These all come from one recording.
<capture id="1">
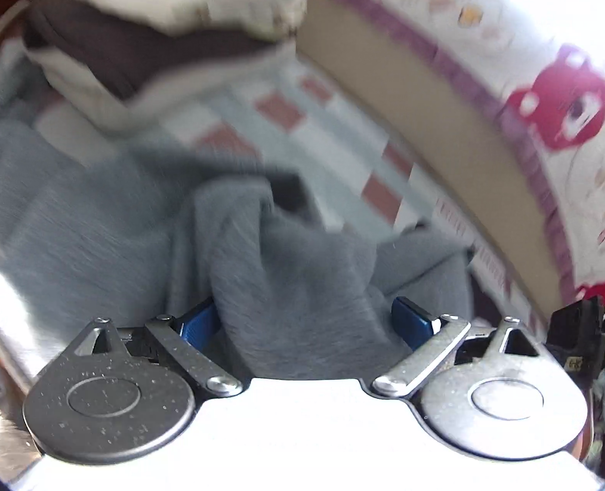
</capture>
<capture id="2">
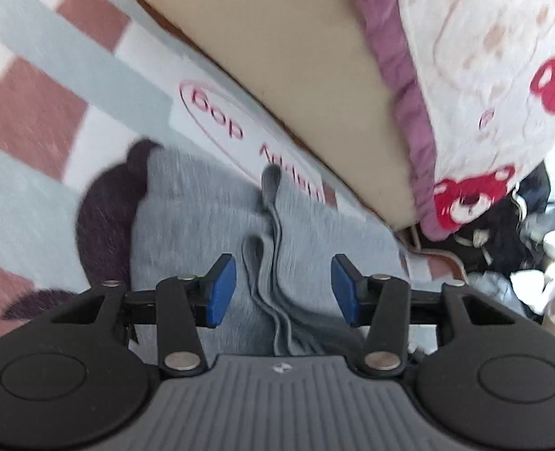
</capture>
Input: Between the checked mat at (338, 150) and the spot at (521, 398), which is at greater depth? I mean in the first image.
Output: the checked mat at (338, 150)
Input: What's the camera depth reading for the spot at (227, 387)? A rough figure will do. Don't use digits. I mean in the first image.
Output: six centimetres
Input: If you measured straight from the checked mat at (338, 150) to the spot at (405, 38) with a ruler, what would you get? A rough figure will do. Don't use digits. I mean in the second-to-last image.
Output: twenty-seven centimetres
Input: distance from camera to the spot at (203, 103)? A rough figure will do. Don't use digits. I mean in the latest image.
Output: thirty centimetres
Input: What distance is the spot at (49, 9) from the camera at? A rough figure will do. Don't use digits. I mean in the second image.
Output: seventeen centimetres
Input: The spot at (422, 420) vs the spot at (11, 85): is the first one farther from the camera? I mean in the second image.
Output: no
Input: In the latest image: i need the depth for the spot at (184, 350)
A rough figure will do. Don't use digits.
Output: seven centimetres
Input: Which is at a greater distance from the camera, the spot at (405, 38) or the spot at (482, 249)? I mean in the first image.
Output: the spot at (482, 249)
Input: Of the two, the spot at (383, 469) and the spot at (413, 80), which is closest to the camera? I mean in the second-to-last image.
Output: the spot at (383, 469)
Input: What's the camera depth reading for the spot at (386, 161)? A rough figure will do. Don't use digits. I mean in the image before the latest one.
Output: forty-eight centimetres
